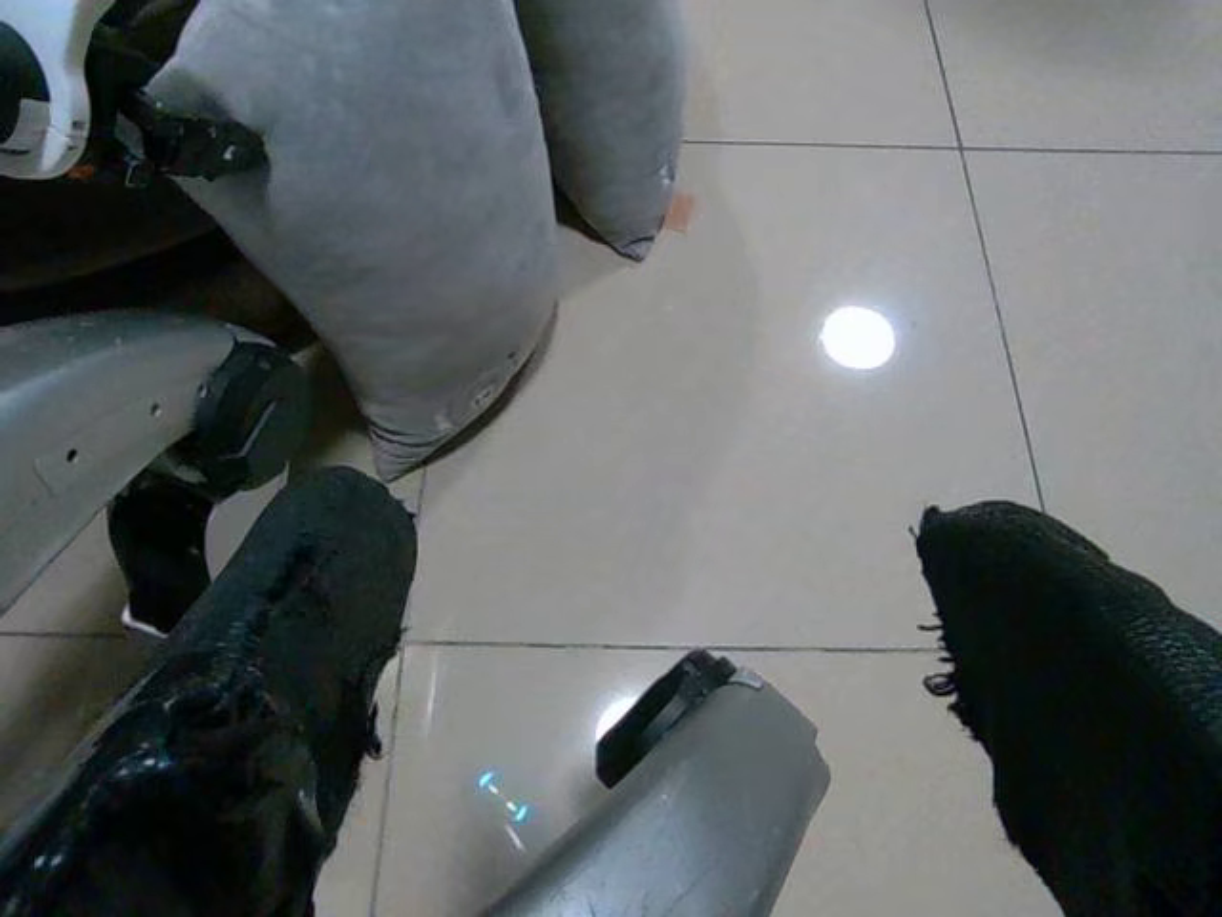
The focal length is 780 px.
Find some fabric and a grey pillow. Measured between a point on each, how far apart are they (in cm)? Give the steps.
Fabric: at (1083, 679), depth ≈ 7.2 cm
Grey pillow: at (396, 214), depth ≈ 47.2 cm
Difference across the image ≈ 23.9 cm
Depth difference = 47.2 - 7.2 = 40.0 cm
Total distance = √(difference across the image² + depth difference²) = √(23.9² + 40.0²) = 46.6 cm
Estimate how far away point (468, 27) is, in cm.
46.0
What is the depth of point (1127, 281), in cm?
82.5
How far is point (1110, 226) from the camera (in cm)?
85.0
